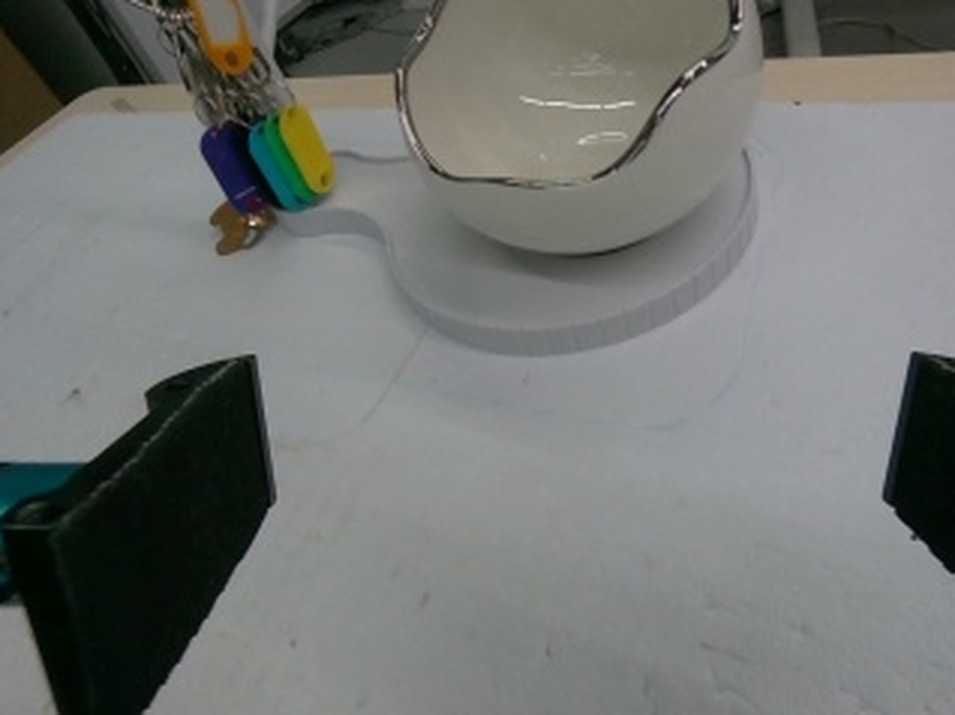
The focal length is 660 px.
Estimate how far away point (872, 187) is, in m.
0.27
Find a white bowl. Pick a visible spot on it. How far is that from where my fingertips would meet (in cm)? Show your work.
Where the fingertips would meet: at (558, 391), depth ≈ 11.2 cm
White bowl: at (575, 94), depth ≈ 28.8 cm
Ahead = object depth - fingertip depth = 28.8 - 11.2 = 17.6 cm
Right of the fingertips ≈ 2.1 cm
Down from the fingertips ≈ -12.1 cm
Distance = √(ahead² + right² + down²) = √(17.6² + 2.1² + (-12.1)²) = 21.5 cm
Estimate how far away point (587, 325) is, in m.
0.25
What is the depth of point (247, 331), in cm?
31.2
